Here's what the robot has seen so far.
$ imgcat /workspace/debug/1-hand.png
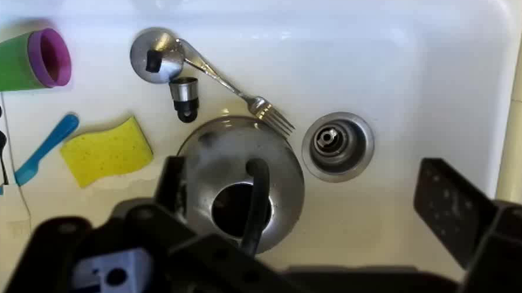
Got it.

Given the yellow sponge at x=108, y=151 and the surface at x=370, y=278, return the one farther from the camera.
The yellow sponge at x=108, y=151
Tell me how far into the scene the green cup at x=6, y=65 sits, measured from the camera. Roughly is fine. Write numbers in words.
Nineteen inches
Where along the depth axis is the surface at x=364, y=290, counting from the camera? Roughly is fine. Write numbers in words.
Four inches
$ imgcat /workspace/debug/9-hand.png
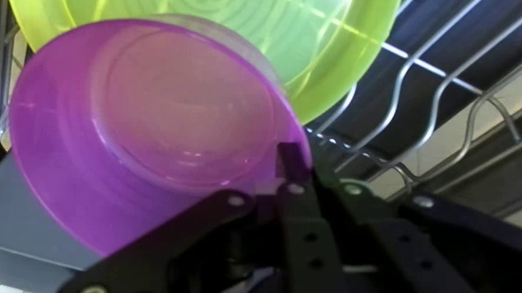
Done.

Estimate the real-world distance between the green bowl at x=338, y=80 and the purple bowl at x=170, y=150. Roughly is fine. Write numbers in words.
Four inches
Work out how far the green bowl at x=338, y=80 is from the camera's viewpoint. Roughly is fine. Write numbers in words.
Nine inches
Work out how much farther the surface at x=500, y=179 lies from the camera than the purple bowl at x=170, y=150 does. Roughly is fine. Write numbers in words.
Three inches
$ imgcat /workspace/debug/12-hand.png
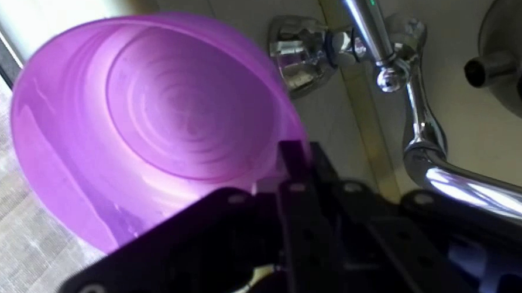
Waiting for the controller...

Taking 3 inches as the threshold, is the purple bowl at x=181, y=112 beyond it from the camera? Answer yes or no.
Yes
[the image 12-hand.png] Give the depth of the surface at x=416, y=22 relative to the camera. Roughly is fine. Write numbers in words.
Twelve inches
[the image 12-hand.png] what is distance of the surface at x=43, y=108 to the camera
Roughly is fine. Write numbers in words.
Seven inches
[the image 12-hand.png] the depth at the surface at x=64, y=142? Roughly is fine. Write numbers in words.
Seven inches
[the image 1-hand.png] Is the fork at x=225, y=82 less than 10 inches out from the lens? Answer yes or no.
No
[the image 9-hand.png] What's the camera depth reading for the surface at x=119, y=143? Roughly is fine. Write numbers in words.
Eight inches
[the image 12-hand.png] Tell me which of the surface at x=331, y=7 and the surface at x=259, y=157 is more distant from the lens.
The surface at x=331, y=7
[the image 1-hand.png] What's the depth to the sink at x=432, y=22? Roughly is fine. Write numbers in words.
Twenty-three inches
